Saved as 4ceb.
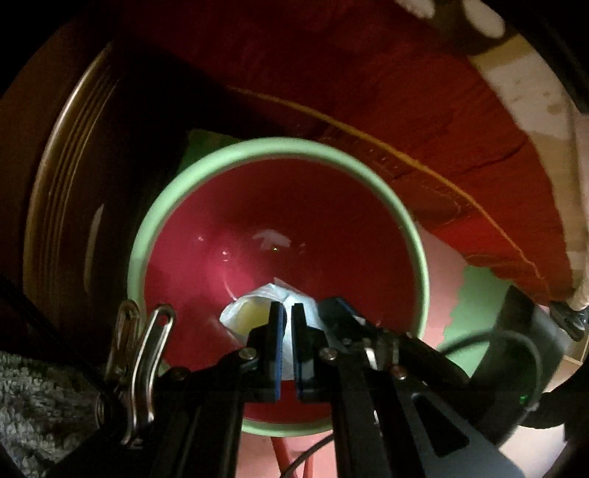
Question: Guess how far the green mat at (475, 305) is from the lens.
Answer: Close to 50.9 cm.

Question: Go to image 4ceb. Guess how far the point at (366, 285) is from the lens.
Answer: I'd say 25.1 cm.

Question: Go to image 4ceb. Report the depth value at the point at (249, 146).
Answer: Maybe 12.9 cm.

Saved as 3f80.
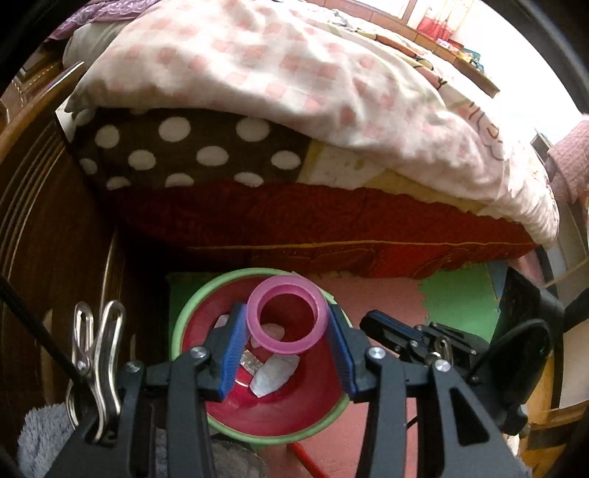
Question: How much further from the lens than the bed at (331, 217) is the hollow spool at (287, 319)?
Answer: By about 11.5 cm.

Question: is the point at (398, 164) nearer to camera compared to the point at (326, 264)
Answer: yes

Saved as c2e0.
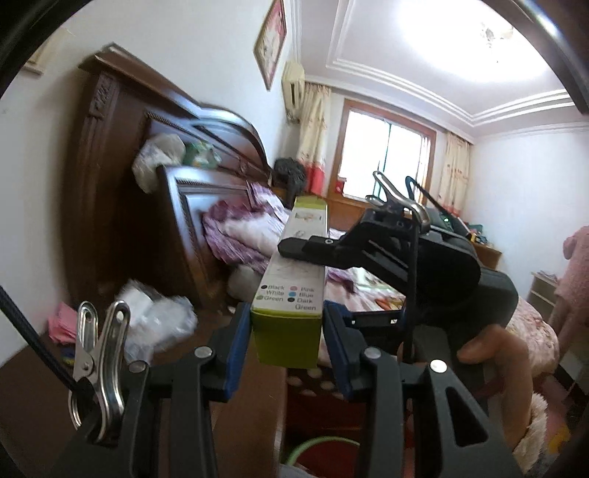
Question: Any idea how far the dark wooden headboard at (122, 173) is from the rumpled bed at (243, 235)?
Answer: Close to 35.6 cm.

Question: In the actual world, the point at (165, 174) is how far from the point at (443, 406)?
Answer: 47.6 cm

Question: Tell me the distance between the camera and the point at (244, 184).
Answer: It's about 104.5 cm away.

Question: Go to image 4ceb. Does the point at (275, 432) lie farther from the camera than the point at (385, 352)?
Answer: yes

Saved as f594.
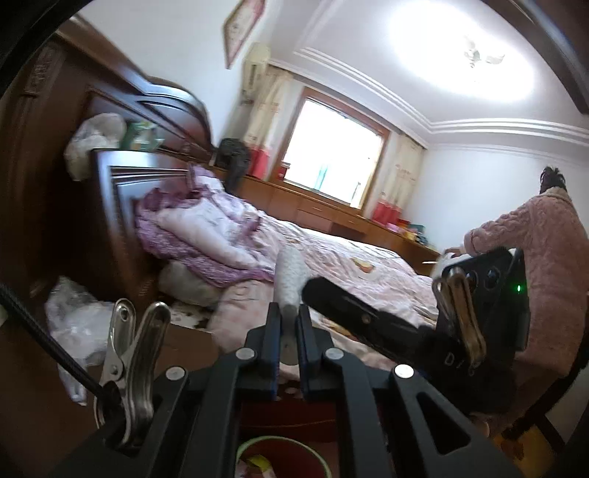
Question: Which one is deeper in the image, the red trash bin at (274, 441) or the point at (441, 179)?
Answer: Probably the point at (441, 179).

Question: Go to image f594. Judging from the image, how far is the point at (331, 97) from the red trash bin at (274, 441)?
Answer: Somewhere around 381.4 cm.

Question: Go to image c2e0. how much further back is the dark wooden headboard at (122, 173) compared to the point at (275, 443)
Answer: Something like 15.1 cm.

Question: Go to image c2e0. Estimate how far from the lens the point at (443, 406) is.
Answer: 4.4 cm from the camera.

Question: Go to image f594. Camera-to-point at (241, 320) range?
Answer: Roughly 45.5 cm from the viewpoint.

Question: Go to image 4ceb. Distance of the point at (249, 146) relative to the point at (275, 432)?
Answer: Approximately 22.4 cm.

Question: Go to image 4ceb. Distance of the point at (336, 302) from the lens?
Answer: Maybe 15.2 cm.

